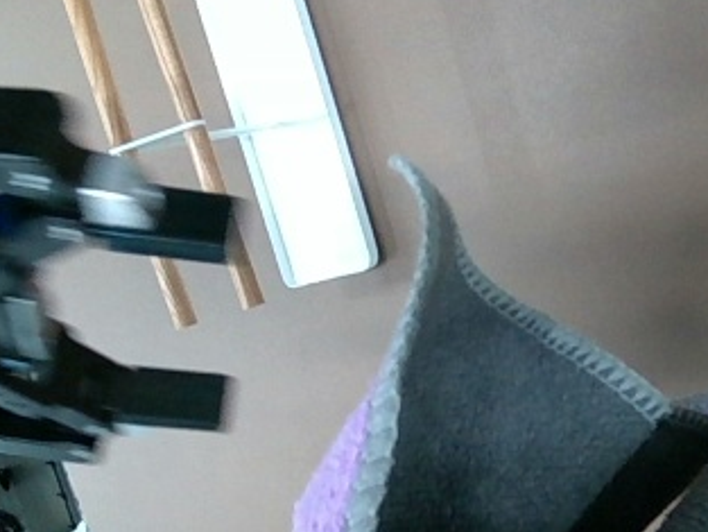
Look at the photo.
Input: In this photo, does the thin metal crosspiece at (200,134) lie less than 80 cm from the point the shot was taken from? Answer yes or no.
Output: Yes
Input: Tell me if the spot at pixel (557,232) is nearer to the camera than 90 cm. Answer yes or no.
Output: Yes
Input: From the camera's viewpoint, is the spot at pixel (455,64) closer in than the spot at pixel (455,293)? Answer yes or no.
Output: No
Input: how far apart the spot at pixel (329,105) and the thin metal crosspiece at (200,134)
(in centimetres)
Output: Approx. 8.6 cm
Input: Quick one: depth of the spot at pixel (476,381)? (in centimetres)
Output: Approx. 18.0 cm
Input: Need depth of the spot at pixel (30,139) from the camera. (in centimetres)
Output: Approx. 30.7 cm
